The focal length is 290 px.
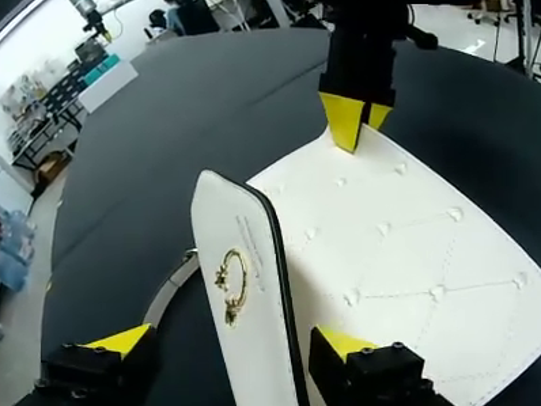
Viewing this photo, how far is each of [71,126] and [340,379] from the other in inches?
210.55

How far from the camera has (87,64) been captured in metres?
3.655

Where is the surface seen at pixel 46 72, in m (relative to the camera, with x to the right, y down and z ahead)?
(-3.655, -2.378, 3.426)

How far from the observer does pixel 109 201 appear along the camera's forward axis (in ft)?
1.348

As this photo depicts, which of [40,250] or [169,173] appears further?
[40,250]

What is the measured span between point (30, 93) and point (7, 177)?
154.7 cm

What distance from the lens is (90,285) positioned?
0.291 meters

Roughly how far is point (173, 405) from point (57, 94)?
5209 millimetres

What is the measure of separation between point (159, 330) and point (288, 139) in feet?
0.783

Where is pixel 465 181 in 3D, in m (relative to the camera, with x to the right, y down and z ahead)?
(0.162, -0.022, 0.198)

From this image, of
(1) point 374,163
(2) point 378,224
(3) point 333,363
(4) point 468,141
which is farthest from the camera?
(4) point 468,141

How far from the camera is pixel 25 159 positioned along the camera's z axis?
11.831 ft

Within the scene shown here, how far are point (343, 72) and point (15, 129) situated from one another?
5.638 metres

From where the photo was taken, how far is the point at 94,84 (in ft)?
3.871

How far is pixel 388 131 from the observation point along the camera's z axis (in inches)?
10.58

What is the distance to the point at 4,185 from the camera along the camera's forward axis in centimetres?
296.0

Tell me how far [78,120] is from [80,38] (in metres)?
1.497

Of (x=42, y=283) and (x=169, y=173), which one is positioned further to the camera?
(x=42, y=283)

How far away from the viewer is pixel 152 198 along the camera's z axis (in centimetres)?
35.6

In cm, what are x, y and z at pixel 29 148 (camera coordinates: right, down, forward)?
(-408.3, -107.8, 361.9)

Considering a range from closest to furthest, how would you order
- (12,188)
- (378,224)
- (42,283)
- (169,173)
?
(378,224)
(169,173)
(42,283)
(12,188)

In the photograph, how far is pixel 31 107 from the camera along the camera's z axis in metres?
3.487
